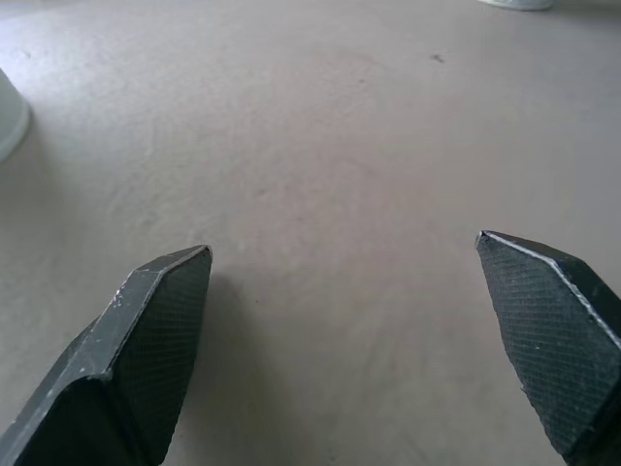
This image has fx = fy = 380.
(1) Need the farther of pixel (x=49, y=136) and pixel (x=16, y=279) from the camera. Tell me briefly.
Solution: I'd go with pixel (x=49, y=136).
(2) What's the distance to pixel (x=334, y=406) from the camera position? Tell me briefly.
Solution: About 8.7 cm.
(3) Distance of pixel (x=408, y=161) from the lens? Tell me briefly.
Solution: Somewhere near 14.4 cm.
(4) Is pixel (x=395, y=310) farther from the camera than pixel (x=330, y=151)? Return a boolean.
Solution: False
